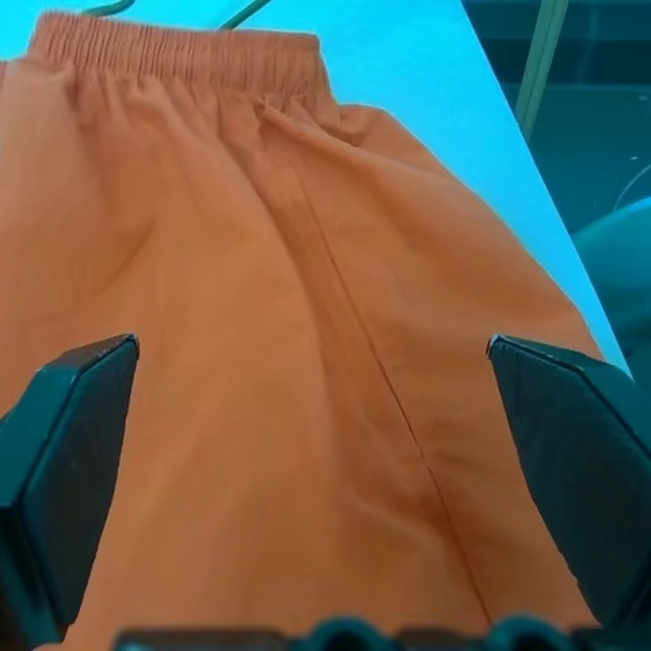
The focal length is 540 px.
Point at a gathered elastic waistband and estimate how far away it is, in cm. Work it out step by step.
Pixel: (251, 61)
Edges: (31, 41), (324, 67)
Size in pixels = sqrt((324 - 31)^2 + (67 - 41)^2) = 294 px
Physical size ≈ 12.9 cm
Distance from the camera = focal length * physical size / size in pixels = 540 * 12.9 / 294 = 23.7 cm
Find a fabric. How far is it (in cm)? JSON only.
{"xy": [170, 186], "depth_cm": 19.8}
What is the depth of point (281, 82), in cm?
23.6
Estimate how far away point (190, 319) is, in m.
0.170
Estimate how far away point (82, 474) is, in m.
0.074
